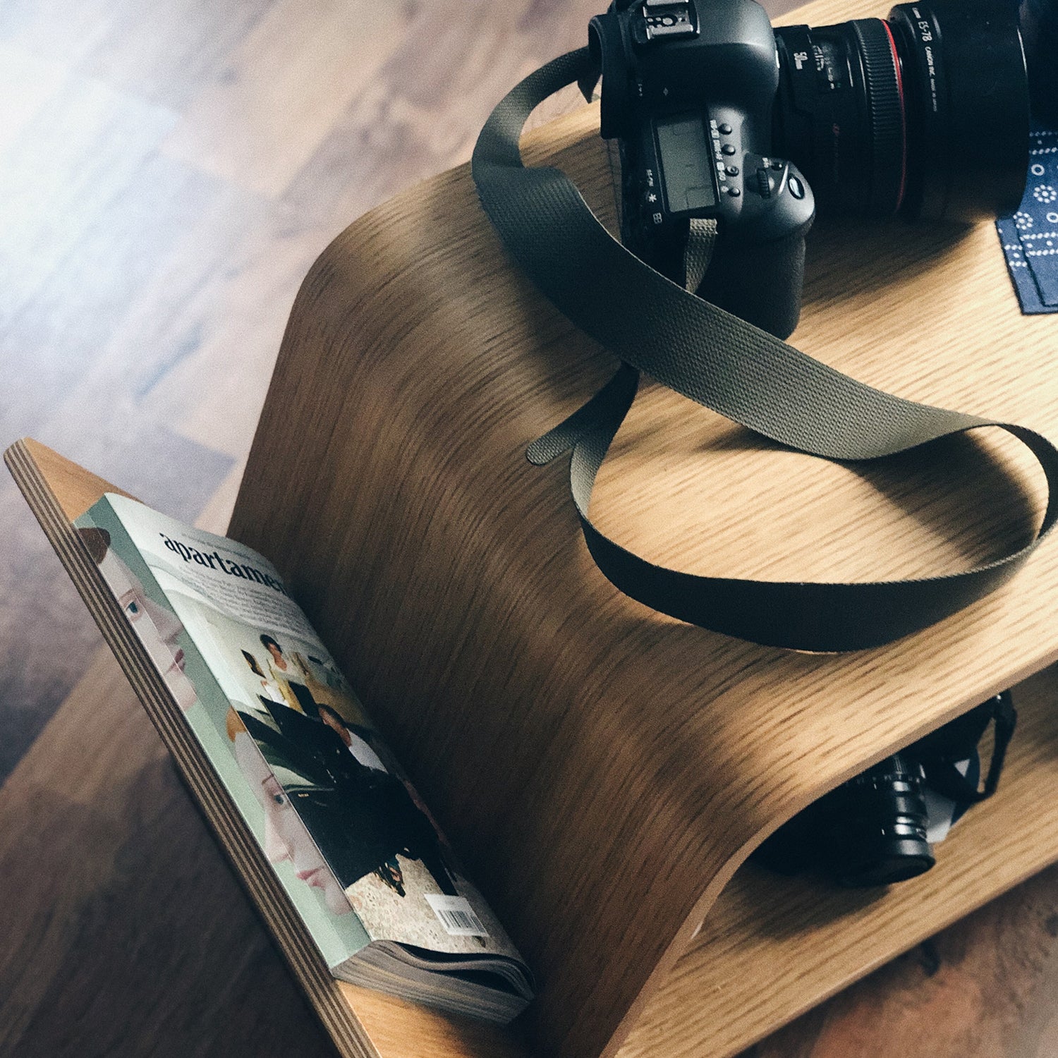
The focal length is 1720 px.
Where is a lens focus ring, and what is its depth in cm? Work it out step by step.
Position in the image: (882, 113)
Edges: (874, 18), (891, 213)
Size in the image = √((891 − 874)² + (213 − 18)²) = 196 px
Real size ≈ 8.4 cm
Depth = focal length × real size ÷ size in the image = 1720 × 8.4 ÷ 196 = 73.7 cm
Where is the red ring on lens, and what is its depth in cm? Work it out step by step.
Position in the image: (903, 116)
Edges: (884, 19), (903, 203)
Size in the image = √((903 − 884)² + (203 − 19)²) = 185 px
Real size ≈ 8.0 cm
Depth = focal length × real size ÷ size in the image = 1720 × 8.0 ÷ 185 = 74.4 cm
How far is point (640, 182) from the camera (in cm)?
71.2
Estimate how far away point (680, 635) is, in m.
0.69
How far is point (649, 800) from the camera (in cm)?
67.7
